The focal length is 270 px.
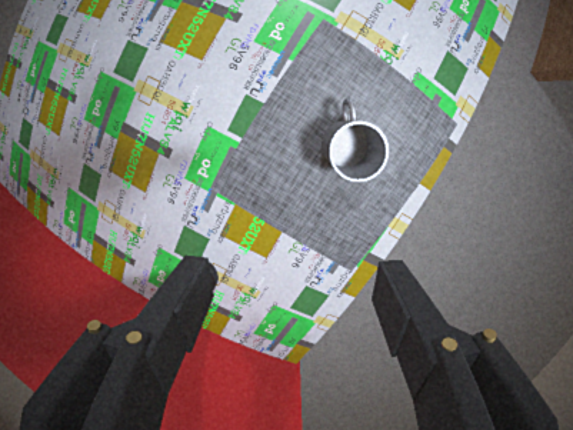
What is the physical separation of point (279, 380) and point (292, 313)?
0.19 metres

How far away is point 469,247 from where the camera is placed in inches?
55.68

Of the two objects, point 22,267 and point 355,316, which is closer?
point 22,267

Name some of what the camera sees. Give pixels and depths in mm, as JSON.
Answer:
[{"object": "mug", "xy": [355, 146], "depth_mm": 458}]

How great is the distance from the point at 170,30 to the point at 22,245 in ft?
2.03

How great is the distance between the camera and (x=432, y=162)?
1.531ft

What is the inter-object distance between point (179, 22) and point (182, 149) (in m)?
0.25

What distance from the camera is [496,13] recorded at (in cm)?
33.9

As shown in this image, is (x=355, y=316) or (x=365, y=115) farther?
(x=355, y=316)

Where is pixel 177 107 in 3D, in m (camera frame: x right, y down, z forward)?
(-0.203, -0.194, 0.442)

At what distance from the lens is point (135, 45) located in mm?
395

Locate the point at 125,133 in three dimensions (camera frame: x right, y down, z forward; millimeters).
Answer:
(-328, -157, 459)

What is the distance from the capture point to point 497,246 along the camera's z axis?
1.41m

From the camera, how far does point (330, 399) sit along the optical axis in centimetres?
194.9

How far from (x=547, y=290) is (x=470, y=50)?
261.0 cm

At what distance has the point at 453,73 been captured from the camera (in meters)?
0.40

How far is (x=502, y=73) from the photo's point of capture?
1.03 m

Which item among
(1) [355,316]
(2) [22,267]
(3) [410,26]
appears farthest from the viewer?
(1) [355,316]
